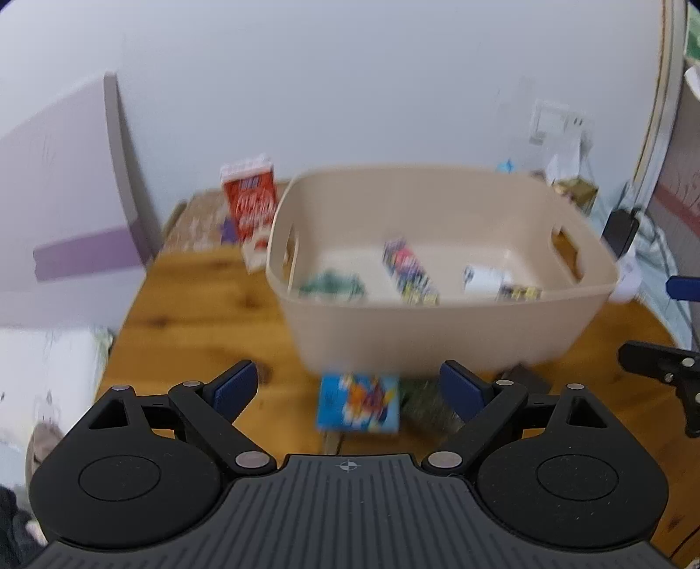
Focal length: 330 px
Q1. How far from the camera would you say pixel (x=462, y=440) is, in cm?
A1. about 6.7 cm

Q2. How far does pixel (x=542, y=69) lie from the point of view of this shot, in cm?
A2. about 43.8 cm

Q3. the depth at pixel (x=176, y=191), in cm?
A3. about 57.6 cm

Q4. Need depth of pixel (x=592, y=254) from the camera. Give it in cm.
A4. about 25.1 cm

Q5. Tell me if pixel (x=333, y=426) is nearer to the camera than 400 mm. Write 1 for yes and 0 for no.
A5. 1

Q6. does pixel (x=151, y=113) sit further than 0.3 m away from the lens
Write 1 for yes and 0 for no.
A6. 1

